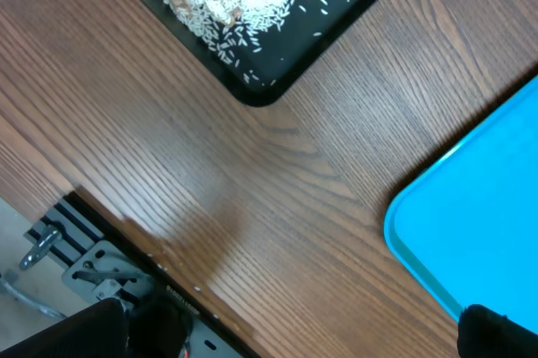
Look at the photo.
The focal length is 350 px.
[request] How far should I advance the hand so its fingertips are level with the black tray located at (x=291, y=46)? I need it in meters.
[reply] About 0.257 m along the axis.
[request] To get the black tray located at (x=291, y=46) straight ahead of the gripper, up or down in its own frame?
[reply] Shift up.
